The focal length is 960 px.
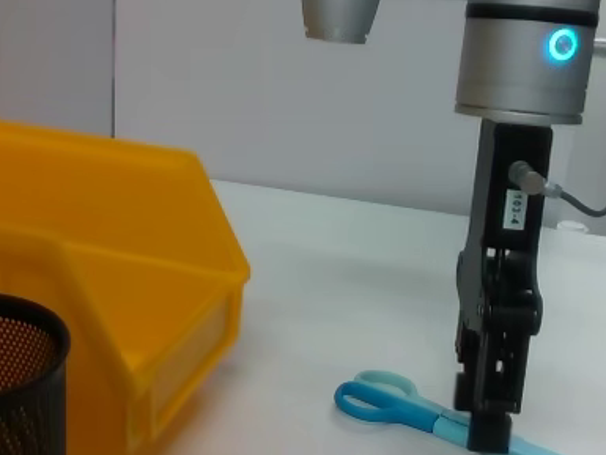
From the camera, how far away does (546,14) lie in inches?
13.96

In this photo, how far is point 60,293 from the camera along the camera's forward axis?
0.38m

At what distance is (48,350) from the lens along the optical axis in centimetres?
34.3

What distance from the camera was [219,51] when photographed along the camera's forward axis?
2.732 ft

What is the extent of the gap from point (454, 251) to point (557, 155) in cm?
14.3

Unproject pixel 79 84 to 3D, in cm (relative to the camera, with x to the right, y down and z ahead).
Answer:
(-18.4, -11.8, 79.5)

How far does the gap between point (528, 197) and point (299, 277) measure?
297mm

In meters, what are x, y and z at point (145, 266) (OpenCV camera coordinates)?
(-0.084, 0.021, 0.513)

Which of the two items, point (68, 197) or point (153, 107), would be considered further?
point (153, 107)

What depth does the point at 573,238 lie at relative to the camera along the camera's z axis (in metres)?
0.79

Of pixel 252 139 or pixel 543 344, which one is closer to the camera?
pixel 543 344

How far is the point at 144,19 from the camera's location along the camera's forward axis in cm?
83.4

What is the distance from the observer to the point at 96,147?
50.8 cm

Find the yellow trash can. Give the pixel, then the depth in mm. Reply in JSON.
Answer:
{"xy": [8, 254], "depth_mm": 380}

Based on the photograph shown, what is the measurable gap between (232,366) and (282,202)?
305 millimetres

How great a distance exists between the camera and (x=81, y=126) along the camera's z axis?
0.81 m

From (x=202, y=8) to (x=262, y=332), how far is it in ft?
1.16

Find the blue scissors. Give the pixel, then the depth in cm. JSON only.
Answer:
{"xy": [384, 399], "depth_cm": 49.5}

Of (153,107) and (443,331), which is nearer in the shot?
(443,331)
